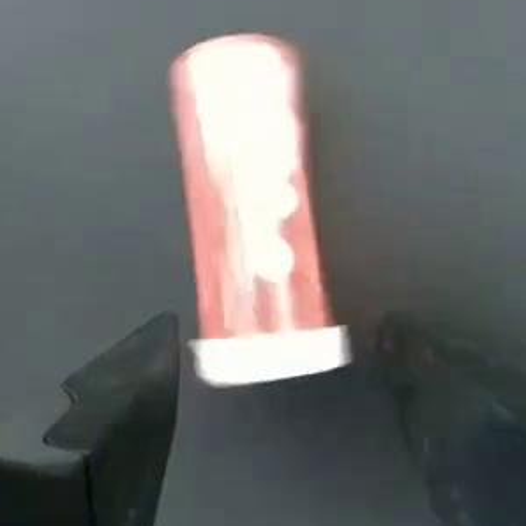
what length is the pink bottle
Tell me briefly. At its longest, the pink bottle measures roughly 2.7 in.
Looking at the picture, what's the actual width of the pink bottle? Tell me briefly. To fit around the pink bottle, the fingers should spread 1.0 in.
Guess how far the pink bottle is from the lens. Tell me briefly. Measured from the camera, the pink bottle is 4.3 in away.
